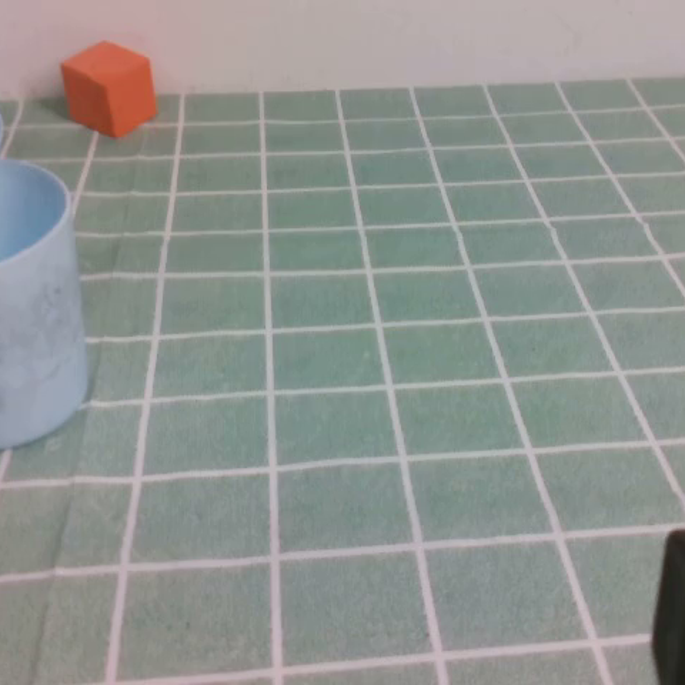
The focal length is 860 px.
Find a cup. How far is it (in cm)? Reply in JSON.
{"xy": [7, 377], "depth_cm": 30.9}
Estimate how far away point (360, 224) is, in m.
0.462
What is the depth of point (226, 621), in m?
0.277
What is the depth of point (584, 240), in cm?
45.8
